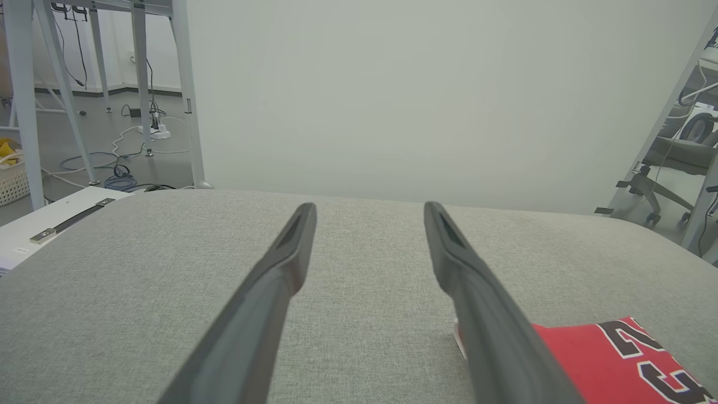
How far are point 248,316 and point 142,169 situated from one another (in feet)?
5.219

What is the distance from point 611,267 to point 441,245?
0.469 metres

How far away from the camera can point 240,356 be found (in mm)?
56

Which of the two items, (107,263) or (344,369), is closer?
(344,369)

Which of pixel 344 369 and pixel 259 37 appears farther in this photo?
pixel 259 37

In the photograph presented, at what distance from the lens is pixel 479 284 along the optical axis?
0.071 m

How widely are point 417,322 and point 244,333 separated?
9.43 inches

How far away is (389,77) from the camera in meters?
0.612

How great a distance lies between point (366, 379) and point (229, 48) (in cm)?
64.6

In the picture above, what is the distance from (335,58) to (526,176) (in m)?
0.587

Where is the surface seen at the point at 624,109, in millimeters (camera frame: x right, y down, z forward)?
(673, -211, 664)

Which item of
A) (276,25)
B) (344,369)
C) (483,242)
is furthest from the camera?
(276,25)

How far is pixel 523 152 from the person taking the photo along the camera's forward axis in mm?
708

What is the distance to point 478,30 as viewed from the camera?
572 mm

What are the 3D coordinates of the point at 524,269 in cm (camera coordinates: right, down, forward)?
(21.9, 10.1, 35.5)

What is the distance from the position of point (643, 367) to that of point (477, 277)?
0.300 m

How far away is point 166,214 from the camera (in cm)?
38.1

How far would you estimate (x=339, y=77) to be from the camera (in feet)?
1.995

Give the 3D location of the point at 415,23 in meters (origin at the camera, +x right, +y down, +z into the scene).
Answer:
(0.120, -0.352, 0.563)

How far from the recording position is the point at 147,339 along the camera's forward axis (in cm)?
21.9

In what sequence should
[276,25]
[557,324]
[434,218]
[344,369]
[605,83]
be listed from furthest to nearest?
[605,83], [276,25], [557,324], [344,369], [434,218]

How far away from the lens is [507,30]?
57.3 cm

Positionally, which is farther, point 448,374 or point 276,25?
point 276,25
